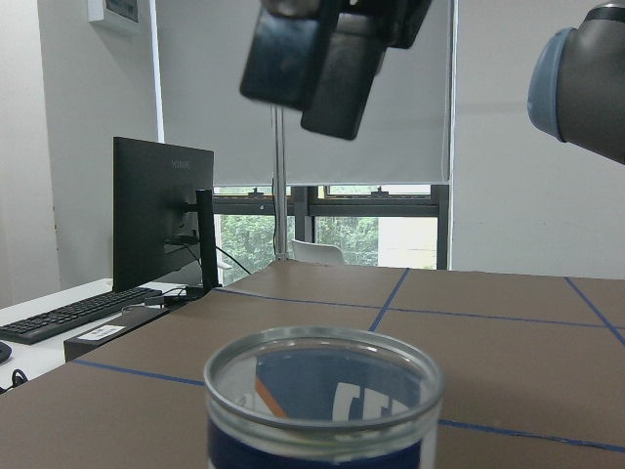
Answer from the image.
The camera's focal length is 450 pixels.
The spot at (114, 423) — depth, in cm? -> 50.5 cm
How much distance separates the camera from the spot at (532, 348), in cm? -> 70.5 cm
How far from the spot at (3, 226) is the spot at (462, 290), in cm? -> 216.6 cm
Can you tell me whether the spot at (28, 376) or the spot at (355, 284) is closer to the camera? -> the spot at (28, 376)
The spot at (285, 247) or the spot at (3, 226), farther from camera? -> the spot at (3, 226)
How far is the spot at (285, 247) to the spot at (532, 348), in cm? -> 85.3 cm
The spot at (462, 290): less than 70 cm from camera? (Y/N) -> N
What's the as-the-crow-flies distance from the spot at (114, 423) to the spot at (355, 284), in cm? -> 68.5 cm
